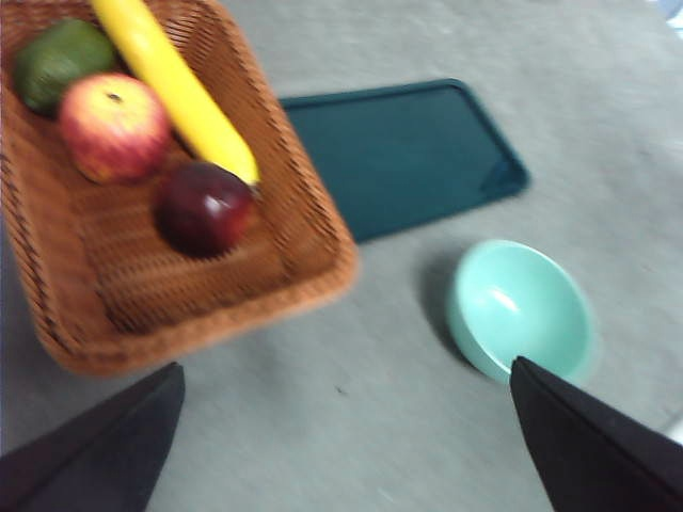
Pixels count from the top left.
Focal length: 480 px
1. Between the banana and the red-yellow apple, what's closest to the camera? Reply in plain English.
The red-yellow apple, I think.
2. If I drew a straight line from the wicker basket @ (x=317, y=280) to the green fruit @ (x=59, y=60), how long would it be, in cm? Reply in plain English.
approx 23.4 centimeters
3. Tell me if the red-yellow apple is wider than 3 centimeters. (yes/no)
yes
